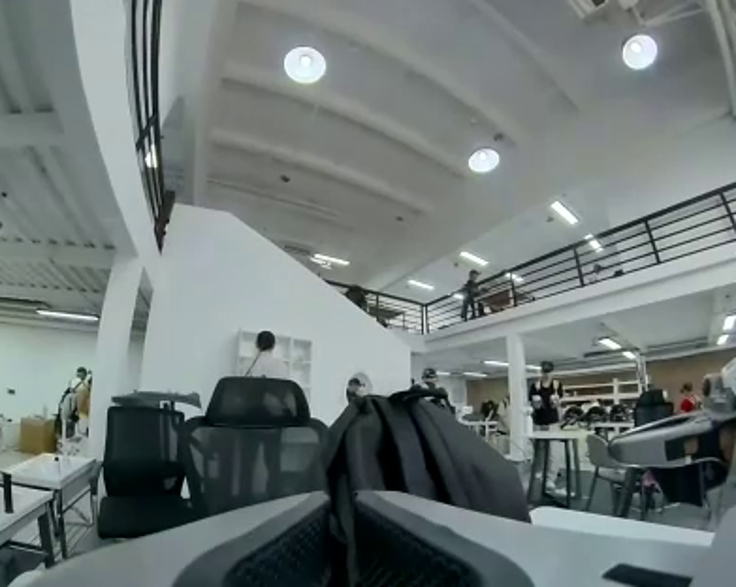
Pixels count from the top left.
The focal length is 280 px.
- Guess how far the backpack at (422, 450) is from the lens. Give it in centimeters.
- approximately 24.2 centimeters
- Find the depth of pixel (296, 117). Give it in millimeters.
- approximately 4310 millimeters
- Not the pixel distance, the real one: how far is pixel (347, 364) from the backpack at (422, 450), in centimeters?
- approximately 368.1 centimeters
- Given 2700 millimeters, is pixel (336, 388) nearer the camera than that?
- no
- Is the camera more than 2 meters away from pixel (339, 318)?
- yes
